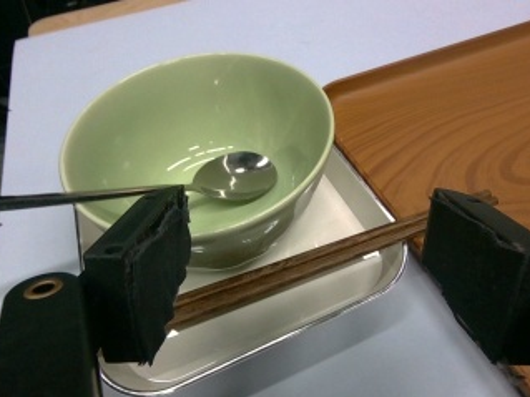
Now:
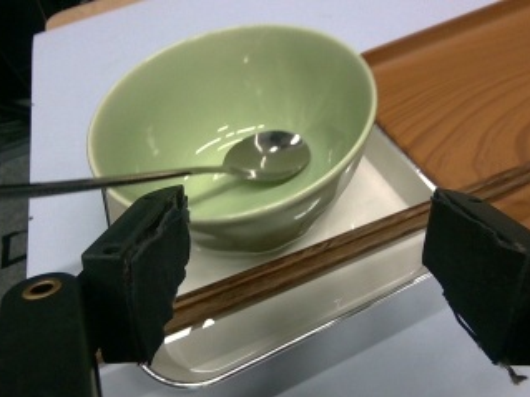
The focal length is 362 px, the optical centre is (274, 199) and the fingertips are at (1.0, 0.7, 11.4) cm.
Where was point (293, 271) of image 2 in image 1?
[251, 288]
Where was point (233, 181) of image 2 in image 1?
[201, 199]
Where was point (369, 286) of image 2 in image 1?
[323, 303]
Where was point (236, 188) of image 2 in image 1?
[204, 206]
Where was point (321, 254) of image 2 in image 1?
[279, 272]
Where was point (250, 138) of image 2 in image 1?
[219, 158]
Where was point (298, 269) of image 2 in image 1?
[255, 286]
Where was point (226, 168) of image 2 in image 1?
[196, 187]
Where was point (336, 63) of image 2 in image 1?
[302, 93]
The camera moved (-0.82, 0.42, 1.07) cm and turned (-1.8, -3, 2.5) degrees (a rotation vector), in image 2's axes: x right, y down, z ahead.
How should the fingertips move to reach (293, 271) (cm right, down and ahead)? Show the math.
In image 1: (251, 288)
Lens distortion: small
With the camera's turn undone = (251, 288) rotated by (1.8, 3, -2.5) degrees = (274, 276)
Disparity in x = 274 - 293 = -19 px
Pixels from centre = 274 - 274 = 0 px
Depth = (focal length * move right - pixels from centre * move ahead) / disparity = (362 * (-0.82) - 0 * 1.07) / (-19) = (-296.84 - 0) / (-19) = -296.84 / (-19) = 15.6 cm
Right of the camera = (x - centre x) * depth / focal length = (293 - 274) * 15.6 / 362 = 0.8 cm
Down from the camera = (y - centre y) * depth / focal length = (271 - 199) * 15.6 / 362 = 3.1 cm
From the fingertips = (right, down, depth) - fingertips = (0.8, 3.1, 15.6) - (1.0, 0.7, 11.4) = (-0.2, 2.4, 4.2) cm
Between the fingers? no
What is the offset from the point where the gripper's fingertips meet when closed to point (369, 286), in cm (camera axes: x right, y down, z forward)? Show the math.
In image 1: (323, 303)
Lens distortion: small
With the camera's turn undone = (323, 303) rotated by (1.8, 3, -2.5) degrees = (346, 289)
Disparity in x = 346 - 369 = -23 px
Pixels from centre = 346 - 274 = 72 px
Depth = (focal length * move right - pixels from centre * move ahead) / disparity = (362 * (-0.82) - 72 * 1.07) / (-23) = (-296.84 - 77.04) / (-23) = -373.88 / (-23) = 16.3 cm
Right of the camera = (x - centre x) * depth / focal length = (369 - 274) * 16.3 / 362 = 4.3 cm
Down from the camera = (y - centre y) * depth / focal length = (286 - 199) * 16.3 / 362 = 3.9 cm
From the fingertips = (right, down, depth) - fingertips = (4.3, 3.9, 16.3) - (1.0, 0.7, 11.4) = (3.3, 3.2, 4.9) cm
Between the fingers? no
